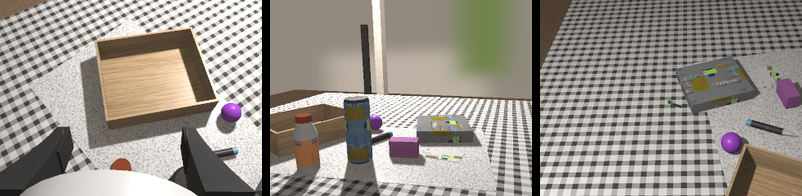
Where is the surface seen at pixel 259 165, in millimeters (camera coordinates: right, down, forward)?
(265, 139, 487)

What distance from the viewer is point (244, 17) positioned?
663 mm

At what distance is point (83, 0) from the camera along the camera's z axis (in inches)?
27.46

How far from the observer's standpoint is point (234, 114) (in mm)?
495

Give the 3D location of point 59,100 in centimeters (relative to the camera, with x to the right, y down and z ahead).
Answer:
(-16.1, 0.7, 56.0)

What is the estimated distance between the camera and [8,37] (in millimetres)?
642

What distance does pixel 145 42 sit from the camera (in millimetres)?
594

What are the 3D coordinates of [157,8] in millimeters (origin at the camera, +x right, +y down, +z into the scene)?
(76, -254, 682)

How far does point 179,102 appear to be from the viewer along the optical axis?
54.9 centimetres

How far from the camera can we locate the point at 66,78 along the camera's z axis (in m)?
0.586

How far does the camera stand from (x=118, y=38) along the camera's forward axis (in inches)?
22.26

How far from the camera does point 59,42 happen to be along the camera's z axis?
633mm
